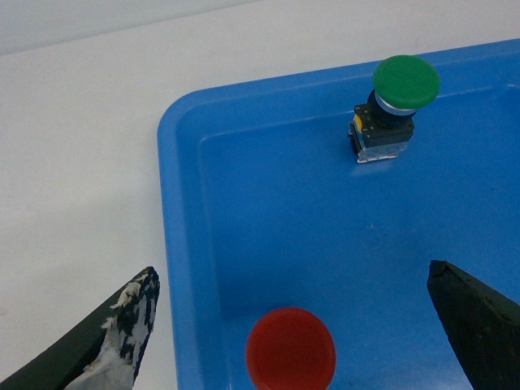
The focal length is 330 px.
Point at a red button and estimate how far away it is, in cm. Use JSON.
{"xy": [292, 357], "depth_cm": 13.1}
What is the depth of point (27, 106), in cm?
27.8
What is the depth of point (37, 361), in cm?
6.4
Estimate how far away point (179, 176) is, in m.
0.217
